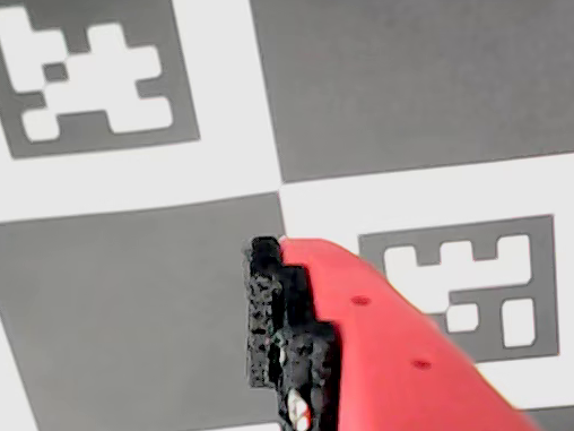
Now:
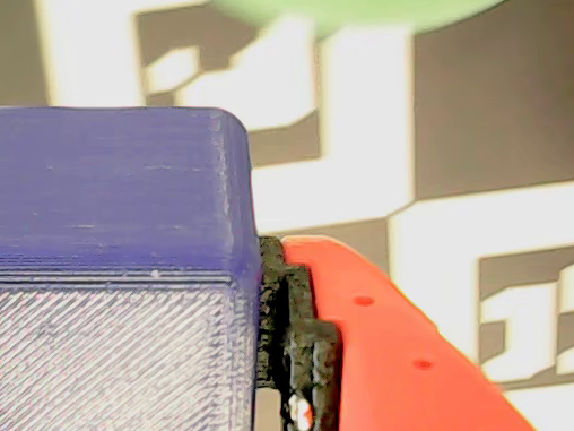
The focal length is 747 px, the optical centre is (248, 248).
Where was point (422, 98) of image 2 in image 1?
out of view
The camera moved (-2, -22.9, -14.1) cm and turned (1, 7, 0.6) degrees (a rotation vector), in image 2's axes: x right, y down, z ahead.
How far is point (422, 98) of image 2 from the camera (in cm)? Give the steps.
Match in image 1: out of view, so can't triangulate
Depth ≈ 14.4 cm
